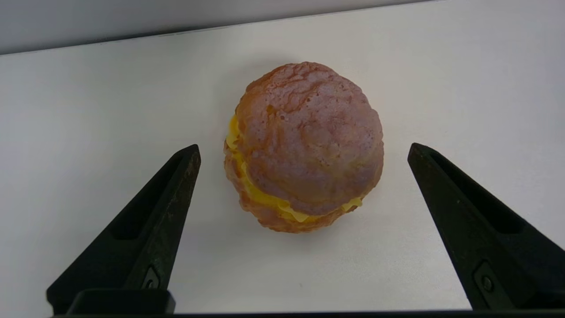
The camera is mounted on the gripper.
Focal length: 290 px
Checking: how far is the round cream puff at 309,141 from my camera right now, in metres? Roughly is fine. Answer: ~0.10 metres
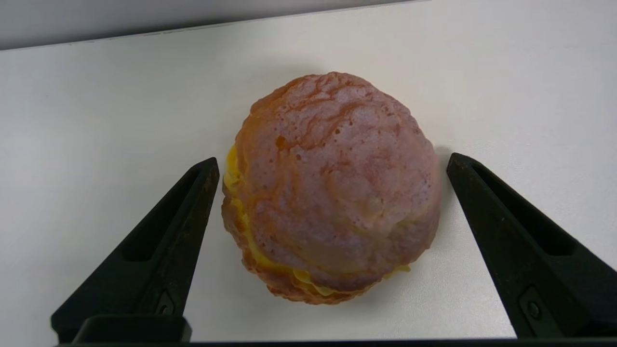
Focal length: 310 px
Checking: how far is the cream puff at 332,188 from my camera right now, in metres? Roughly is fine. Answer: ~0.08 metres
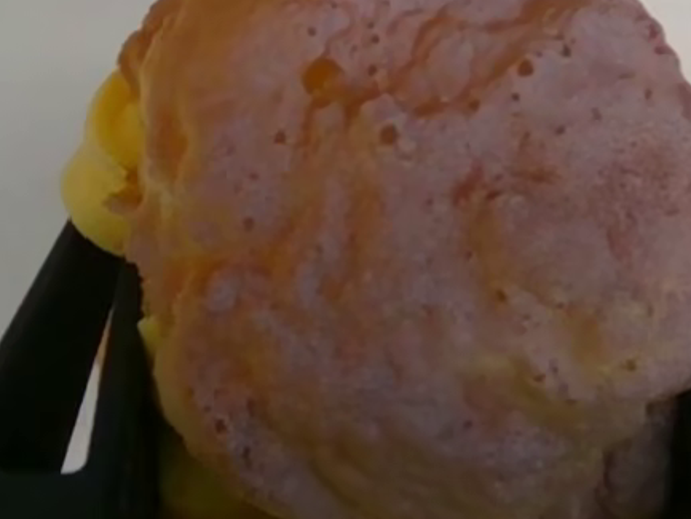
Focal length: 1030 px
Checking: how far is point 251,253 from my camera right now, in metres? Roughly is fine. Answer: ~0.09 metres
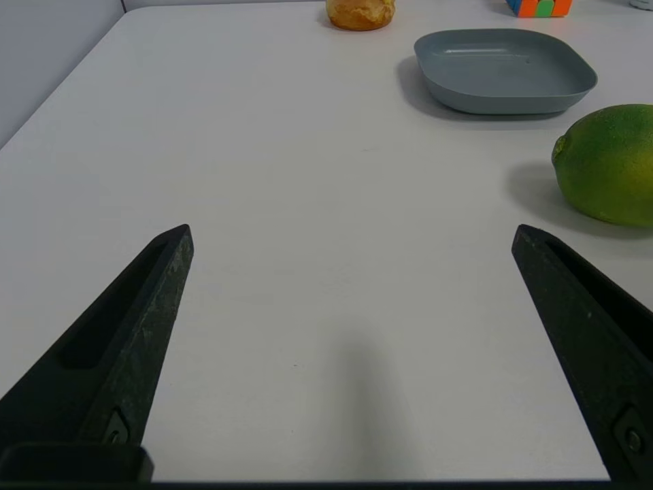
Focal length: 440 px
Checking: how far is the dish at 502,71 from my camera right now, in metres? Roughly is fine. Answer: ~0.39 metres
